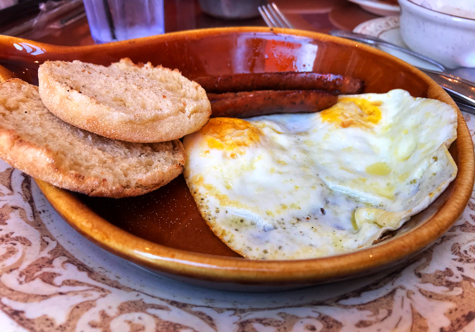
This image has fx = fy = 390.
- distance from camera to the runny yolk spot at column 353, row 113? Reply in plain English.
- The camera is 23.3 centimeters from the runny yolk spot at column 353, row 113.
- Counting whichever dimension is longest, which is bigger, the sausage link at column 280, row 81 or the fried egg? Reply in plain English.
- That would be the fried egg.
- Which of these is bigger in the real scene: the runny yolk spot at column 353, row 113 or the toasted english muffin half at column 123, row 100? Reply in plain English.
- I'd go with the toasted english muffin half.
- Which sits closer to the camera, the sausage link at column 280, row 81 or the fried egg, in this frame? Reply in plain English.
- The fried egg is nearer.
